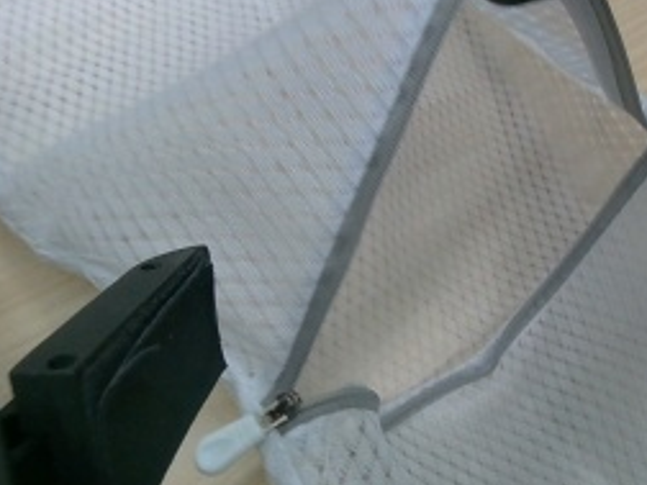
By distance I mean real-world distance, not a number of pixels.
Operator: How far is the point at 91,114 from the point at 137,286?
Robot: 8.0 in
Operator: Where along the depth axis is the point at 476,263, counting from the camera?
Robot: 10.1 in
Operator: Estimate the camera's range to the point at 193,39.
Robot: 11.2 in
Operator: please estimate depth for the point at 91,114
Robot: 10.2 in
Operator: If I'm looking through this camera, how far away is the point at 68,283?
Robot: 9.1 in
